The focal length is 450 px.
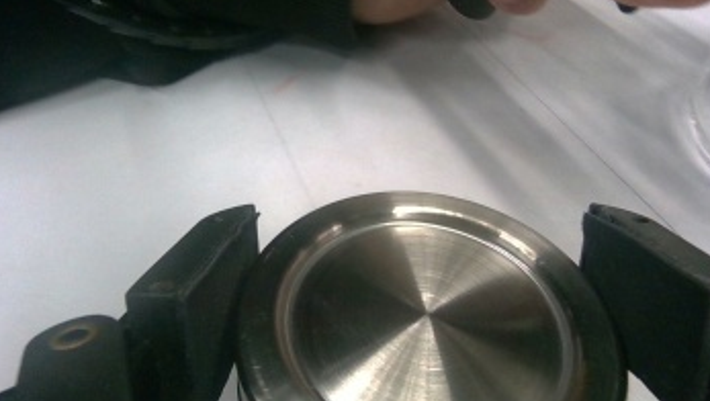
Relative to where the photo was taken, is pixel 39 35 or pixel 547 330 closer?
pixel 547 330

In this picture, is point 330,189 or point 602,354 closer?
point 602,354

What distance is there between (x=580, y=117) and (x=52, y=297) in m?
0.178

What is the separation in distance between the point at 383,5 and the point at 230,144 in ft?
0.250

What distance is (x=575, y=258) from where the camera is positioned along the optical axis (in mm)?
112

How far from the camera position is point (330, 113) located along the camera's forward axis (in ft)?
0.540

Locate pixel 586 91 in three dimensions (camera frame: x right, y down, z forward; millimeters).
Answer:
(87, -41, 163)

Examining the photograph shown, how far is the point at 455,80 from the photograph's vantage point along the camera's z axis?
17.1 cm

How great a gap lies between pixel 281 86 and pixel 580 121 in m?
0.112

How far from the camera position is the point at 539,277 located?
0.083 m

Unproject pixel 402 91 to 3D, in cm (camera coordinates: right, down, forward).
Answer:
(1.8, -4.2, 16.9)

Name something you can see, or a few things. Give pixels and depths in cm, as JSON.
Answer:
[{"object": "round steel lid", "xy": [428, 330], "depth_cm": 7.6}]

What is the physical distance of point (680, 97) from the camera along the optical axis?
0.158 metres

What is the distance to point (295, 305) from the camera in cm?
7.9

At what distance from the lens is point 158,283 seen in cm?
6.8

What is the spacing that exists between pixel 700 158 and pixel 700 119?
0.064ft

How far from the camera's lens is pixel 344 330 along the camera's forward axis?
76 mm

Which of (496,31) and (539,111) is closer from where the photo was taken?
(539,111)
